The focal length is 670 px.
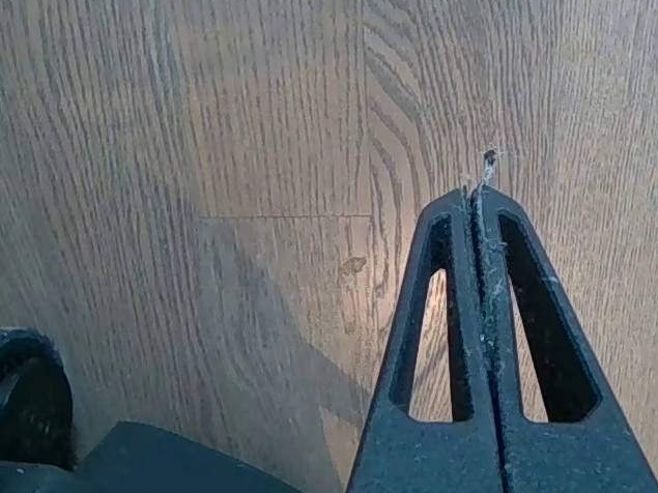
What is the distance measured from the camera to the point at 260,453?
1.935 ft

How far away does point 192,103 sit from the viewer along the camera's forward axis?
467 mm

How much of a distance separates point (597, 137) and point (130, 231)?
1.125 ft

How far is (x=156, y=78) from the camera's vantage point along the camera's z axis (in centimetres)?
46.4

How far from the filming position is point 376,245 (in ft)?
1.608

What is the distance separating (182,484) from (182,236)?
17.8 cm

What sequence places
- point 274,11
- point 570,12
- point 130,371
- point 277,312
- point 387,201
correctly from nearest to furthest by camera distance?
point 570,12 < point 274,11 < point 387,201 < point 277,312 < point 130,371

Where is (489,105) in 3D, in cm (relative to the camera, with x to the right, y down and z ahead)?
(10.6, -9.4, 43.3)

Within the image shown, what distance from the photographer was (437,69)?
43.0cm

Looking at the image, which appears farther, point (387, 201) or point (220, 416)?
point (220, 416)

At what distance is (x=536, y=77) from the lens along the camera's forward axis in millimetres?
420

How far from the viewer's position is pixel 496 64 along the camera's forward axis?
0.422 m

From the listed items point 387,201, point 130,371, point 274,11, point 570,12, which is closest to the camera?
point 570,12

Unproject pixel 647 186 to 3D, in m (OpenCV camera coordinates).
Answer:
(0.219, -0.041, 0.437)

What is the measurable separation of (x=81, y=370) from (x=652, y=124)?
1.578 feet

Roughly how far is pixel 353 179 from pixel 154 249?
0.531ft

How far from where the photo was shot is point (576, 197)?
17.68 inches

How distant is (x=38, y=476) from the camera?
38.3 centimetres

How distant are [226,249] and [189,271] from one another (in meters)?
0.037

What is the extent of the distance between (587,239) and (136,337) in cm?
35.9

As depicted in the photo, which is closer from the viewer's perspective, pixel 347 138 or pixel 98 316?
pixel 347 138

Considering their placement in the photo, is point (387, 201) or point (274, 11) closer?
point (274, 11)

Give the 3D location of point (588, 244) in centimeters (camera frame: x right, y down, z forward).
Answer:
(18.6, -0.1, 46.1)
